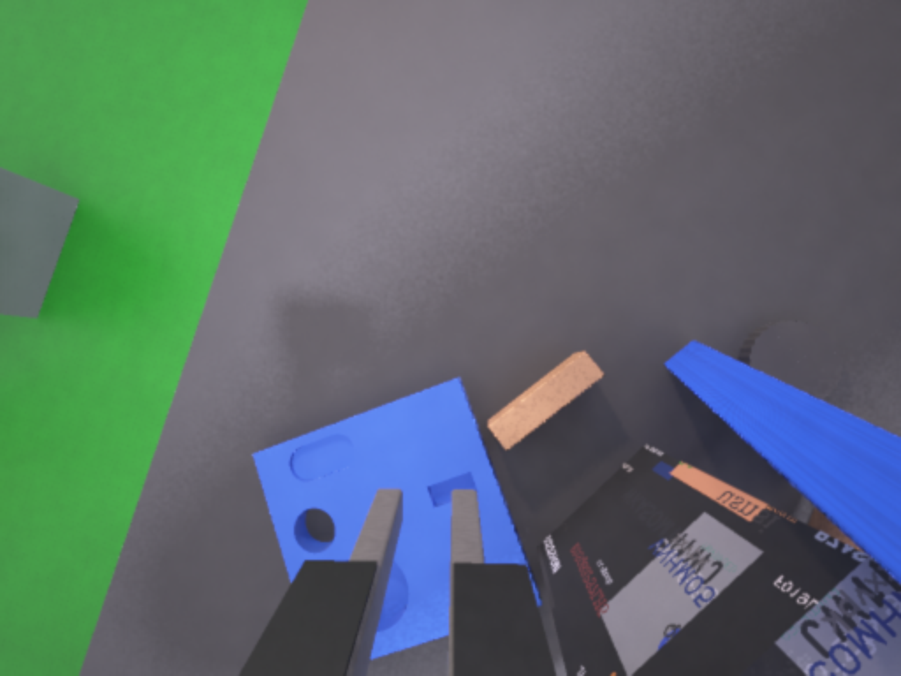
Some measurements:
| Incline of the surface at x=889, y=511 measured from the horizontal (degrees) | 90 degrees |
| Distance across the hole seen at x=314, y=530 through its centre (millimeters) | 32 millimeters |
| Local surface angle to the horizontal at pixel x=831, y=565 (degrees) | 90 degrees |
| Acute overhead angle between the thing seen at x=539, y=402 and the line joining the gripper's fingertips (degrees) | 39 degrees |
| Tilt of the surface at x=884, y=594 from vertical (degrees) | 90 degrees |
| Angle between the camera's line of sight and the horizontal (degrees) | 82 degrees |
